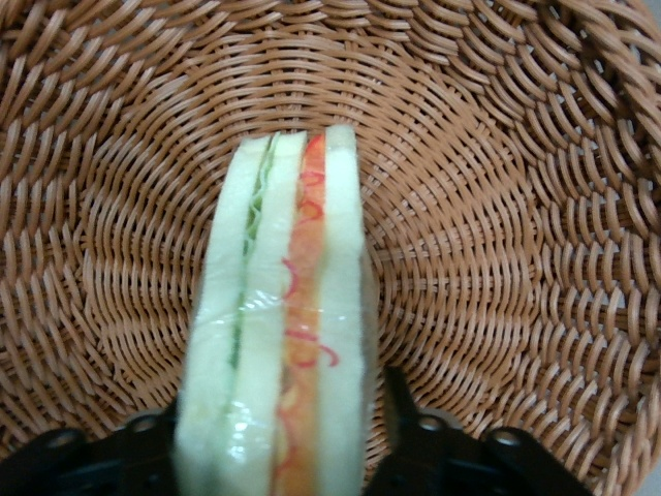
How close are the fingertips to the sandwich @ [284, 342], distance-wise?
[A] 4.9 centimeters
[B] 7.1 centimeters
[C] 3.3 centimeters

[B] 7.1 centimeters

